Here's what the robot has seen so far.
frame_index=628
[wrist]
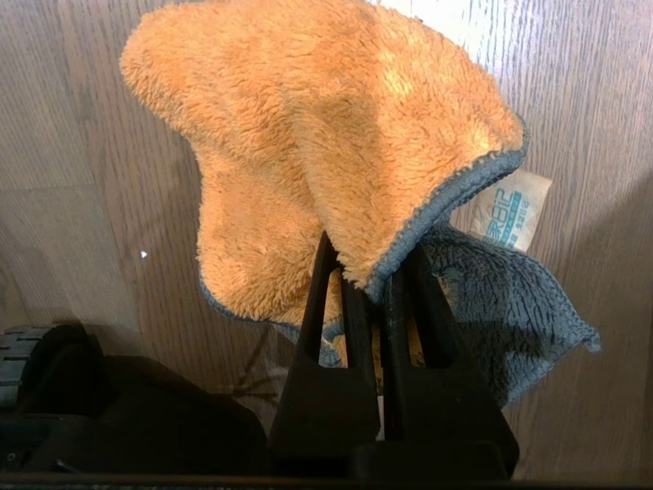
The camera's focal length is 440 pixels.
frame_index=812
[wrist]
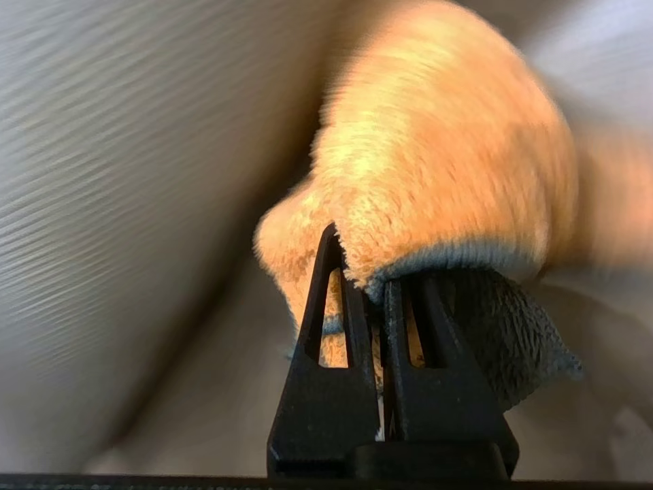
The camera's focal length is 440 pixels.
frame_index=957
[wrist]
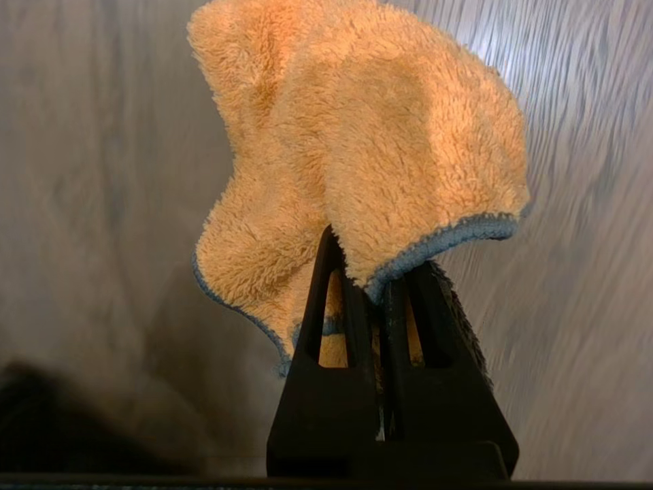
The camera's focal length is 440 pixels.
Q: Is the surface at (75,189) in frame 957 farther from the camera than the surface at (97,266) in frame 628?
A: No
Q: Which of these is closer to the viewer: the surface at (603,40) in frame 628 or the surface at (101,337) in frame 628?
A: The surface at (603,40) in frame 628
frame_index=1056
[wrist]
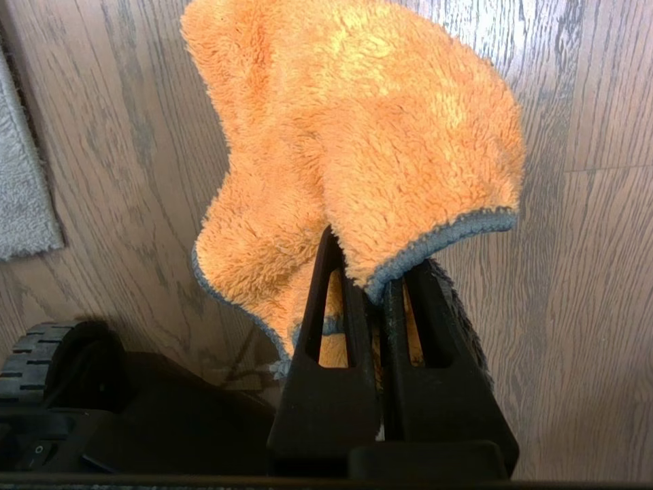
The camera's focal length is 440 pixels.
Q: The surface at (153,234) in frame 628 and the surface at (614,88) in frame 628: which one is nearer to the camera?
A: The surface at (614,88) in frame 628
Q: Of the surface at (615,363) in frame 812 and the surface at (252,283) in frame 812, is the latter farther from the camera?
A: Yes
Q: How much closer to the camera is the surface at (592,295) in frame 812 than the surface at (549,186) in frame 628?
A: 25.8 cm
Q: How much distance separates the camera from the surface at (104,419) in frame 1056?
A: 37.9 cm
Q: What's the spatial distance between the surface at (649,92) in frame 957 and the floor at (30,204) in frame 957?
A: 51.9 cm
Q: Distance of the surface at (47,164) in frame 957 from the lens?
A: 38.8 cm
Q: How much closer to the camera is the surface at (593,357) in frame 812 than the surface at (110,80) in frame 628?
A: 23.8 cm
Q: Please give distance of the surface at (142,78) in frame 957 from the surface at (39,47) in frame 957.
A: 8.4 cm
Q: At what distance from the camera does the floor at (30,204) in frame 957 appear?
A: 40.6 cm
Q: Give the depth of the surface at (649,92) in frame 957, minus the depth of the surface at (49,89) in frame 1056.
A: -12.7 cm
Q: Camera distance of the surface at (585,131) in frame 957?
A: 32.3 cm
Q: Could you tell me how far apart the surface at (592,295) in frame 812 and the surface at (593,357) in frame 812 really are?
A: 2.6 cm
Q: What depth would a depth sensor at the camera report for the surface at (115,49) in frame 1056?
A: 41.5 cm
